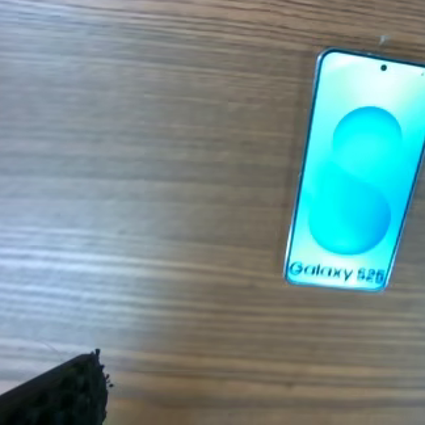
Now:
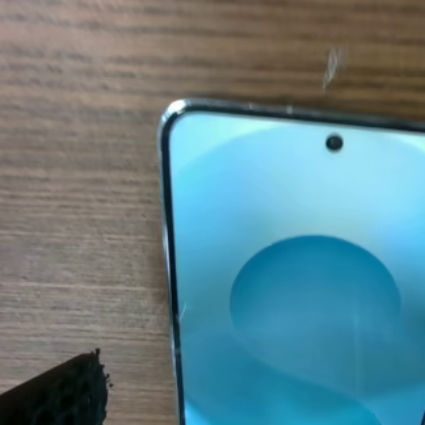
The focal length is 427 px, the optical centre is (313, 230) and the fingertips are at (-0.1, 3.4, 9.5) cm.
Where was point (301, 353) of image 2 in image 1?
[358, 167]
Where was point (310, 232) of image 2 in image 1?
[370, 105]
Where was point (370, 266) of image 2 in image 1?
[391, 122]
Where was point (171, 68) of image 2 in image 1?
[321, 34]
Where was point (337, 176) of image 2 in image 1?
[383, 82]
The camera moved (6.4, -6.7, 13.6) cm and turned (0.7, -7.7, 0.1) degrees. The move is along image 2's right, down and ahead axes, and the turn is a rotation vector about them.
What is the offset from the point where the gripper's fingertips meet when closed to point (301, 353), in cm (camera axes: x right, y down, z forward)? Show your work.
Same point in image 1: (358, 167)
Lens distortion: small
With the camera's turn undone = (358, 167) rotated by (-0.7, 7.7, -0.1) degrees = (417, 171)
Shift in y = 171 - 353 = -182 px
Pixels from centre = 171 - 230 = -59 px
Depth = (focal length · move down - pixels from centre · move ahead) / shift = (427 · (-6.7) - (-59) · 13.6) / (-182) = (-2860.9 - (-802.4)) / (-182) = -2058.5 / (-182) = 11.3 cm
Right of the camera = (x - centre x) · depth / focal length = (301 - 313) · 11.3 / 427 = -0.3 cm
Down from the camera = (y - centre y) · depth / focal length = (353 - 230) · 11.3 / 427 = 3.3 cm
From the fingertips = (right, down, depth) - fingertips = (-0.3, 3.3, 11.3) - (-0.1, 3.4, 9.5) = (-0.2, -0.1, 1.8) cm
If I closed now, would that point be between the fingertips? no
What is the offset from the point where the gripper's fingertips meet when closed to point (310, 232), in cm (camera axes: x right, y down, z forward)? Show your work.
Same point in image 1: (370, 105)
Lens distortion: small
With the camera's turn undone = (370, 105) rotated by (-0.7, 7.7, -0.1) degrees = (429, 107)
Shift in y = 107 - 232 = -125 px
Pixels from centre = 107 - 230 = -123 px
Depth = (focal length · move down - pixels from centre · move ahead) / shift = (427 · (-6.7) - (-123) · 13.6) / (-125) = (-2860.9 - (-1672.8)) / (-125) = -1188.1 / (-125) = 9.5 cm
Right of the camera = (x - centre x) · depth / focal length = (310 - 313) · 9.5 / 427 = -0.1 cm
Down from the camera = (y - centre y) · depth / focal length = (232 - 230) · 9.5 / 427 = 0.0 cm
From the fingertips = (right, down, depth) - fingertips = (-0.1, 0.0, 9.5) - (-0.1, 3.4, 9.5) = (0.0, -3.4, 0.0) cm
If I closed now, would that point be between the fingertips? no
